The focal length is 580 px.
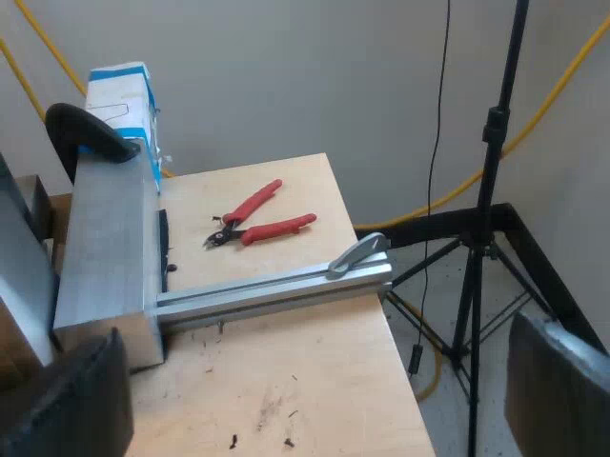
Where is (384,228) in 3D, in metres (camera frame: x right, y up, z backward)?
(0.216, 0.032, -1.765)

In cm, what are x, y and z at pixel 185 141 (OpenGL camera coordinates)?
(-29.6, 22.5, -134.8)

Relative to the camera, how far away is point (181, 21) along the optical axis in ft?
3.791

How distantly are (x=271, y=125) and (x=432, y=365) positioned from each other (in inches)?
28.93

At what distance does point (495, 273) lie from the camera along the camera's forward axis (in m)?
1.767

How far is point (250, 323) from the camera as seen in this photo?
609 millimetres

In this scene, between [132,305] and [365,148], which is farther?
[365,148]

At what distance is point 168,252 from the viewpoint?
692mm

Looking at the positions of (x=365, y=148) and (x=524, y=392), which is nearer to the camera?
(x=524, y=392)

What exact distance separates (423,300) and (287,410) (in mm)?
1203

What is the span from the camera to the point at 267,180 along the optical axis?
2.584 feet

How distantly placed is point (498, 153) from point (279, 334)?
1.933 feet

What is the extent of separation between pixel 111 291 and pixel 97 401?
0.475 metres

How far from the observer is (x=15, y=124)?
122.0 cm

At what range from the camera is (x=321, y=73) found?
130.4 cm

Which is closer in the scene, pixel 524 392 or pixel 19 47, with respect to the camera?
pixel 524 392

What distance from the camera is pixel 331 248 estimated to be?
0.682 meters

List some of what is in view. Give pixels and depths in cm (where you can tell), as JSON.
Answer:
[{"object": "tripod stand", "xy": [481, 267]}, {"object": "blue-and-white box", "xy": [119, 95], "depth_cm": 82.3}]
